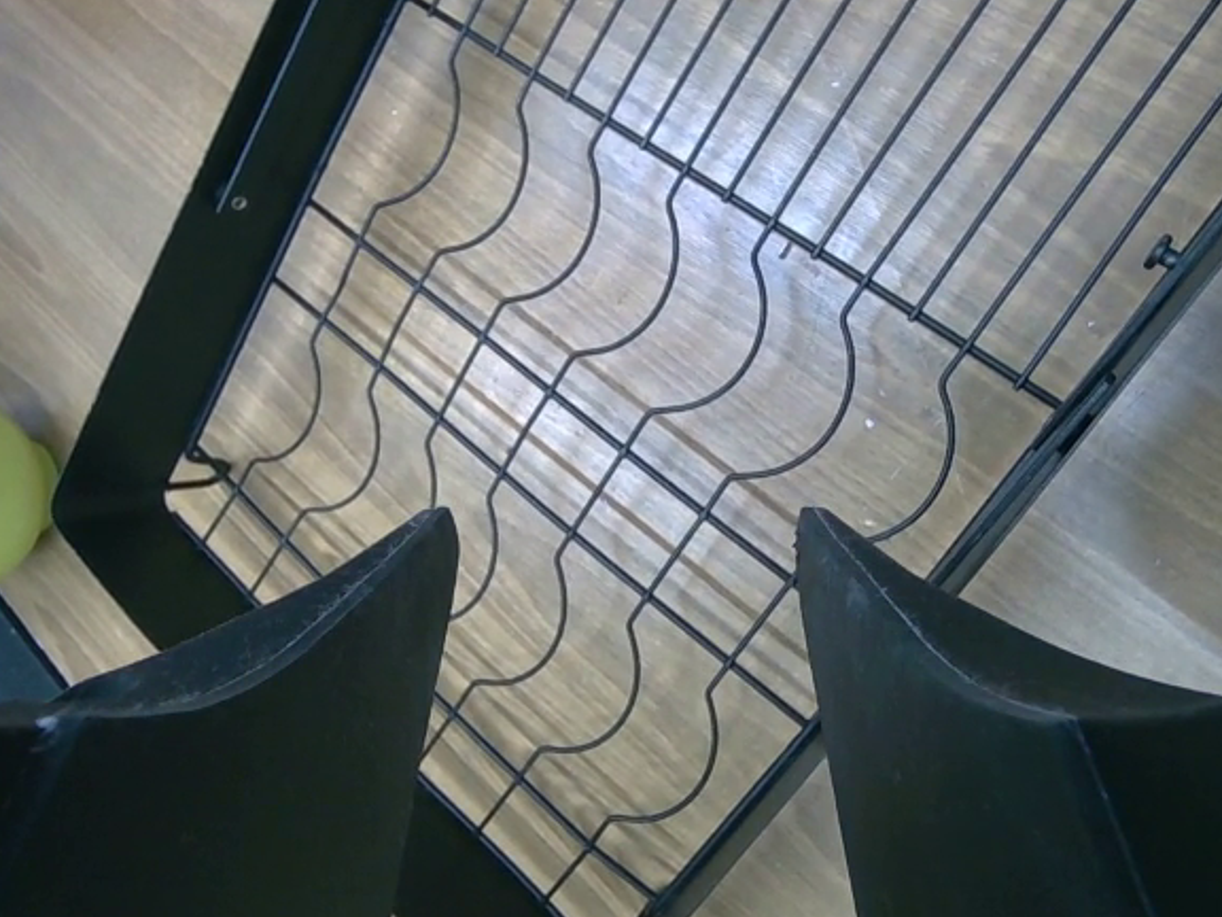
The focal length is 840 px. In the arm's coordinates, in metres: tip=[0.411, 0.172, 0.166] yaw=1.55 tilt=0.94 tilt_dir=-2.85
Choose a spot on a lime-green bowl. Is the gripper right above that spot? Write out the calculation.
Lime-green bowl: at (11, 468)
Going straight down, the gripper lands at: (808, 476)
Error right in the picture ≈ -0.394 m
Error up in the picture ≈ 0.001 m
Picture right, in the arm's axes = (cos(yaw), sin(yaw)) = (cos(1.55), sin(1.55)) = (0.021, 1.000)
Picture up, in the arm's axes = (-sin(yaw), cos(yaw)) = (-1.000, 0.021)
Move = error right × picture right + error up × picture up = -0.394 × (0.021, 1.000) + 0.001 × (-1.000, 0.021) = (-0.009, -0.394) m
Target = tip + move = (0.411, 0.172) + (-0.009, -0.394) = (0.402, -0.222) m
Distance to move = √((-0.009)² + (-0.394)²) = 0.394 m
Lined up (within 0.02 m)? 0.394 ≥ 0.02, so no
